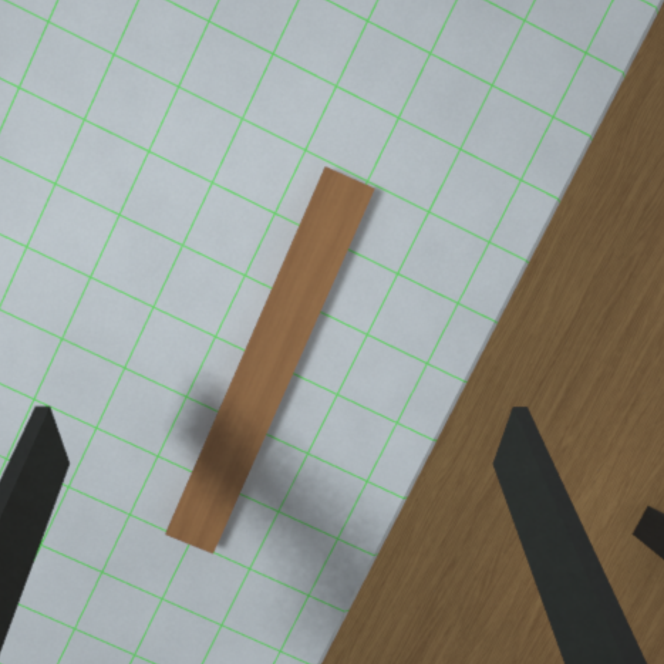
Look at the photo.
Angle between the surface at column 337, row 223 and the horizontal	0 deg
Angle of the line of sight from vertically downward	11 deg
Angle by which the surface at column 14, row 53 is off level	0 deg
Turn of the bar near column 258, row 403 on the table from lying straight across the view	66 deg
